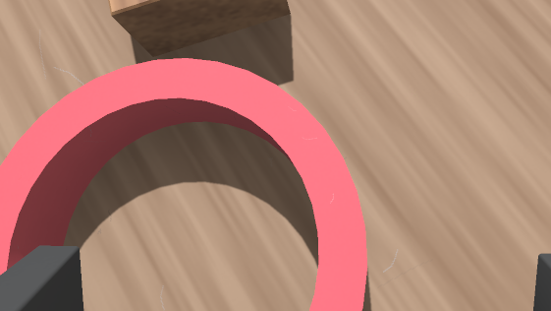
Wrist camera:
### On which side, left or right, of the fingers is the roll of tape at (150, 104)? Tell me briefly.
For the roll of tape, it's left.

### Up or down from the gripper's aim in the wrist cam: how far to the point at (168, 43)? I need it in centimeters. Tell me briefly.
4.5 cm up.

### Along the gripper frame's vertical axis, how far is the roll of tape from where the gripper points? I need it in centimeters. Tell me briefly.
Jog 3.1 cm up.

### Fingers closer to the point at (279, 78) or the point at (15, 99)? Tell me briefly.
The closer one is the point at (279, 78).

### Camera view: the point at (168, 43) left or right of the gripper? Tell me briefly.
Easy: left.

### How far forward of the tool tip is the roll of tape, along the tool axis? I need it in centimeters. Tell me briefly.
Close to 3.5 cm.

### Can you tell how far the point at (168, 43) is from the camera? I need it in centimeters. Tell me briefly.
It's about 15.9 cm away.

